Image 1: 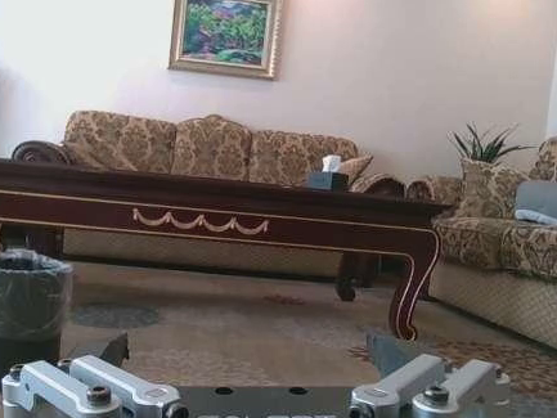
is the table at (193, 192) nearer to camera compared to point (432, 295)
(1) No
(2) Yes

(2)

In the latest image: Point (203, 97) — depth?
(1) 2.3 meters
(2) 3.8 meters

(2)

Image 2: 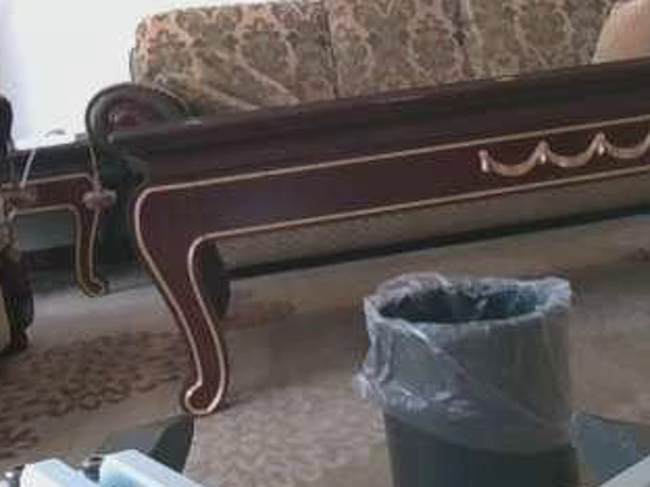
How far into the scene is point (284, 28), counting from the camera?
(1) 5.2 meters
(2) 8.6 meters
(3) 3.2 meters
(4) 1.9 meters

(3)

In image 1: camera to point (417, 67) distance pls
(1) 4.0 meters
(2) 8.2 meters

(1)

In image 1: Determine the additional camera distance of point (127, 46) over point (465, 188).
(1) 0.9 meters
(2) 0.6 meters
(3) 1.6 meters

(1)

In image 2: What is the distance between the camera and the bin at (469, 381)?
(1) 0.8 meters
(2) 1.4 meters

(1)

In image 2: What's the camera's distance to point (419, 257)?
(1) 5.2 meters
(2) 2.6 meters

(2)

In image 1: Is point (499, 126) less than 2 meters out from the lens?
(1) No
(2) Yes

(1)

